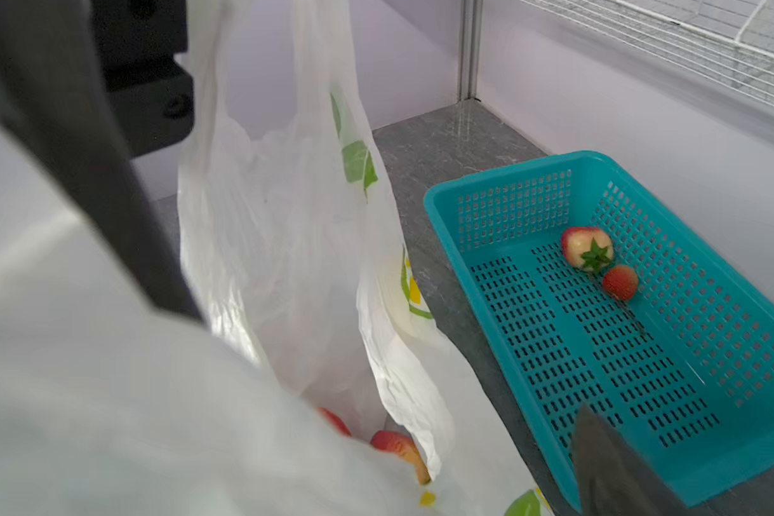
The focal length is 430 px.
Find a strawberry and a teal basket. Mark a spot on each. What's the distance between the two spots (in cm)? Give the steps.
Strawberry: at (585, 242), depth ≈ 53.2 cm
Teal basket: at (716, 387), depth ≈ 43.6 cm
Offset in the image plane ≈ 16.1 cm
Depth offset = 53.2 - 43.6 = 9.6 cm
Total distance = √(offset in the image plane² + depth offset²) = √(16.1² + 9.6²) = 18.7 cm
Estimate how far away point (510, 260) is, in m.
0.577
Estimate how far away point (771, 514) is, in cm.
36.7
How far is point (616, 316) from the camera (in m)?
0.511
